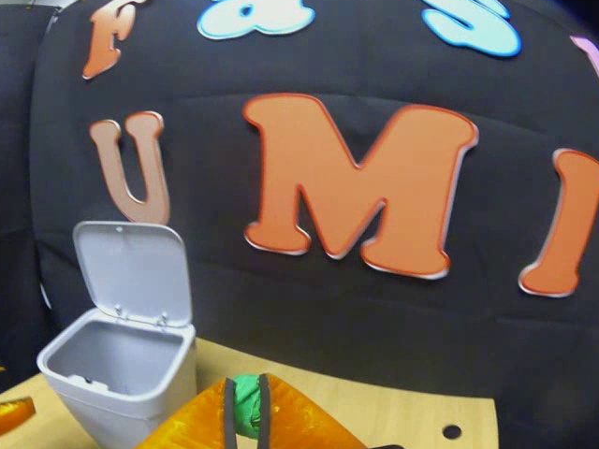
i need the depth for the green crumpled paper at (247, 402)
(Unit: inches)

3.8

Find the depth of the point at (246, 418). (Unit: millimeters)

88

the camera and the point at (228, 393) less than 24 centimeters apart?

Yes

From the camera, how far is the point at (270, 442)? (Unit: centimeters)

6.5

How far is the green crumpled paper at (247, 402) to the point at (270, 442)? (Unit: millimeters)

34

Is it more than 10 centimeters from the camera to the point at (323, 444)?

No

